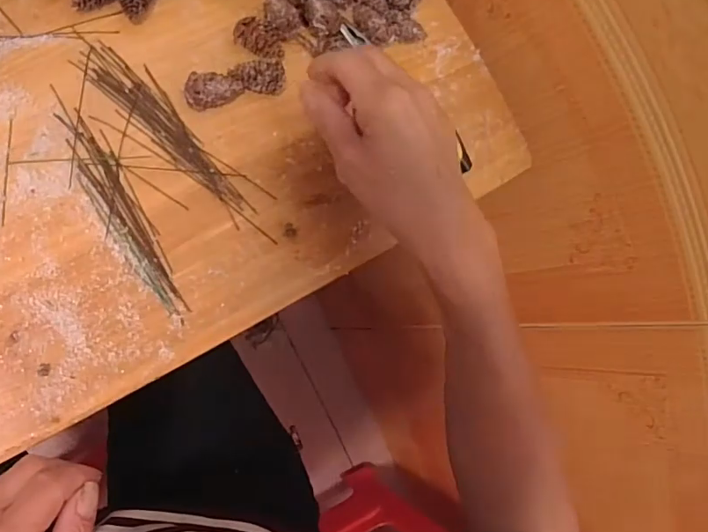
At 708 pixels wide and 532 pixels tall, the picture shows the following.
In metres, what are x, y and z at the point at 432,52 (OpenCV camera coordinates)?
(0.075, -0.174, 0.423)

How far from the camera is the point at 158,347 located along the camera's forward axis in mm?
292

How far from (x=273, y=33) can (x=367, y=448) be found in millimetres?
1002

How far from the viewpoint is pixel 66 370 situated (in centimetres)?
26.4

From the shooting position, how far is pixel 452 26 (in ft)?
1.447

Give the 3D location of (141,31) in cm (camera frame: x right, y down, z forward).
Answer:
(-12.6, -15.8, 31.2)

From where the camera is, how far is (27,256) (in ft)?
0.857

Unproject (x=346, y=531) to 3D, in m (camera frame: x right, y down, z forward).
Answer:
(0.011, 0.477, 0.910)

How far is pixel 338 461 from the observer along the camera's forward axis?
111.5 centimetres

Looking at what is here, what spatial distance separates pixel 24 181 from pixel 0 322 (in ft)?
0.274

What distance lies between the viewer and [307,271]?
1.122 ft

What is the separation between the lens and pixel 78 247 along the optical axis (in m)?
0.276

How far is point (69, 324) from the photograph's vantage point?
10.55 inches

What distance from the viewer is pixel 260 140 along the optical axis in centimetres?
33.9
